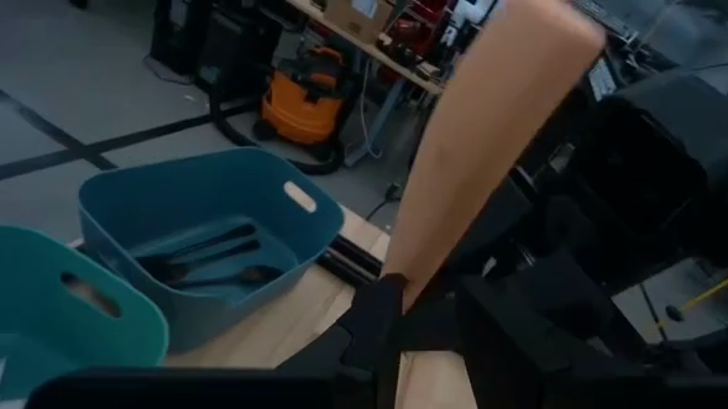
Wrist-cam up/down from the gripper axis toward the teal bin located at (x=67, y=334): Down.
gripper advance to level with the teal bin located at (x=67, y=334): 20.2 cm.
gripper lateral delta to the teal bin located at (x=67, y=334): 30.7 cm to the left.
